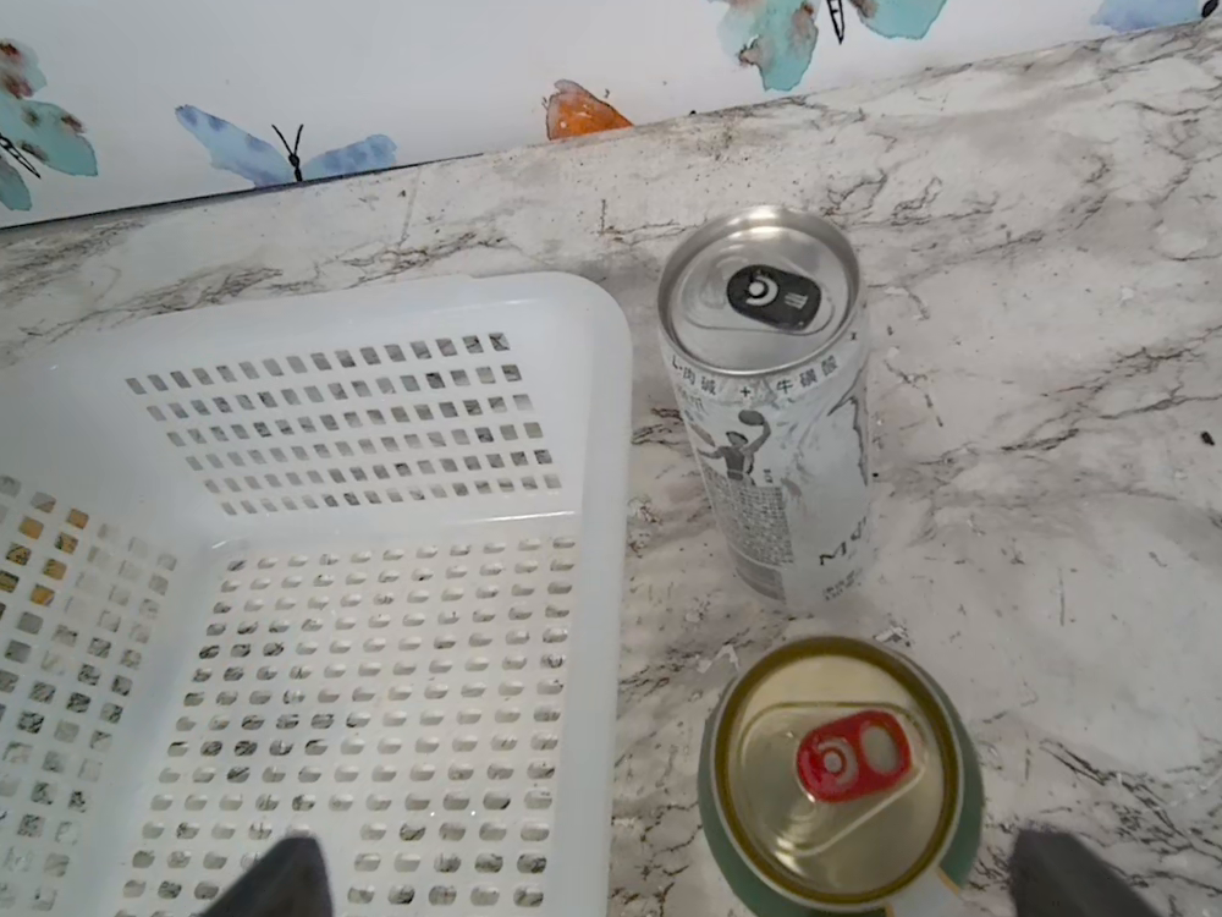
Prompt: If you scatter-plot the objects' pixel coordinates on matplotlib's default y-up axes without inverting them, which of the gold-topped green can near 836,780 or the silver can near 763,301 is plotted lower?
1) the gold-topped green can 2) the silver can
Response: 2

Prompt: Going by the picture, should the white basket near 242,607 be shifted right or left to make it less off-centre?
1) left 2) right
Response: 2

